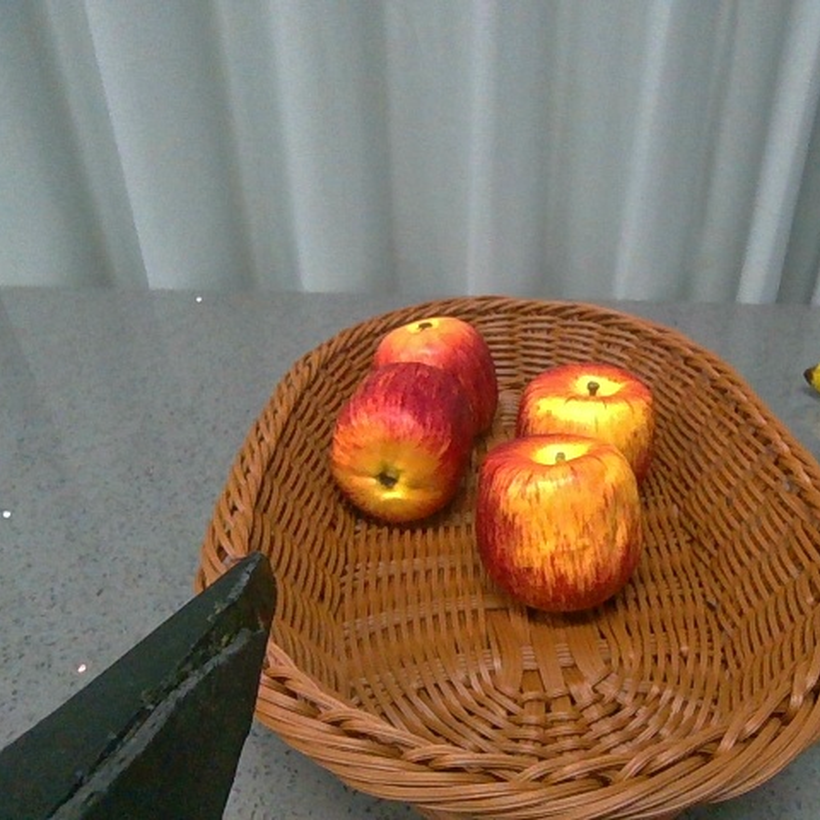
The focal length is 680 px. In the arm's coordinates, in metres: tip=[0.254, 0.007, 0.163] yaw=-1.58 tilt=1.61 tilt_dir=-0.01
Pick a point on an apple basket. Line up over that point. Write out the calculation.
Apple basket: pixel (456, 701)
Spot straight below the gripper: below the image
Offset right in the image ~ -0.017 m
Offset up in the image ~ 0.089 m
Image right, in the arm's axes = (cos(yaw), sin(yaw)) = (cos(-1.58), sin(-1.58)) = (-0.009, -1.000)
Image up, in the arm's axes = (-sin(yaw), cos(yaw)) = (1.000, -0.009)
Move = offset right * image right + offset up * image up = -0.017 * (-0.009, -1.000) + 0.089 * (1.000, -0.009) = (0.089, 0.016) m
Target = tip + move = (0.254, 0.007) + (0.089, 0.016) = (0.343, 0.023) m
Distance to move = sqrt(0.089**2 + 0.016**2) = 0.090 m
Already lined up (within 0.02 m)? 0.090 >= 0.02, so no
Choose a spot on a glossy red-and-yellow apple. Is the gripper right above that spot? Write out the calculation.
Glossy red-and-yellow apple: pixel (448, 342)
Spot straight below the gripper: below the image
Offset right in the image ~ -0.028 m
Offset up in the image ~ 0.260 m
Image right, in the arm's axes = (cos(yaw), sin(yaw)) = (cos(-1.58), sin(-1.58)) = (-0.009, -1.000)
Image up, in the arm's axes = (-sin(yaw), cos(yaw)) = (1.000, -0.009)
Move = offset right * image right + offset up * image up = -0.028 * (-0.009, -1.000) + 0.260 * (1.000, -0.009) = (0.260, 0.026) m
Target = tip + move = (0.254, 0.007) + (0.260, 0.026) = (0.514, 0.033) m
Distance to move = sqrt(0.260**2 + 0.026**2) = 0.261 m
Lined up (within 0.02 m)? 0.261 >= 0.02, so no
